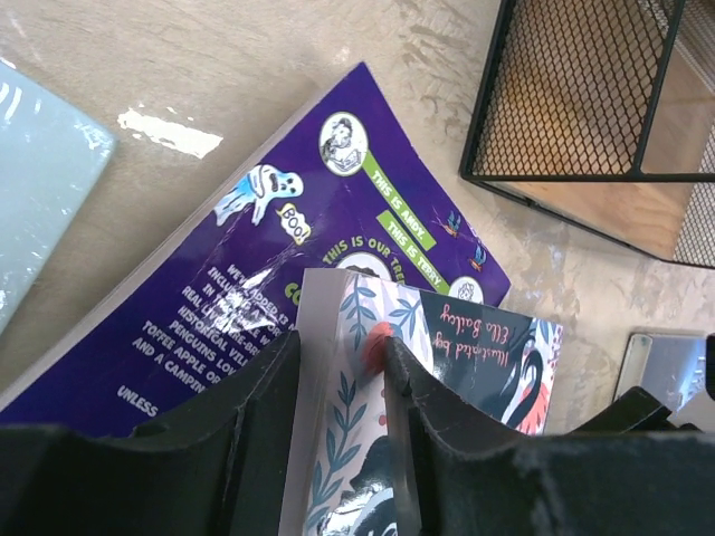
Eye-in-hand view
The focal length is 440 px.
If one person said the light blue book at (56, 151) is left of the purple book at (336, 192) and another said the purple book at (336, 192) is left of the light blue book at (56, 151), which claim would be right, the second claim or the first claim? The first claim
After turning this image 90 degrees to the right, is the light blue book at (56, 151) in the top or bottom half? Top
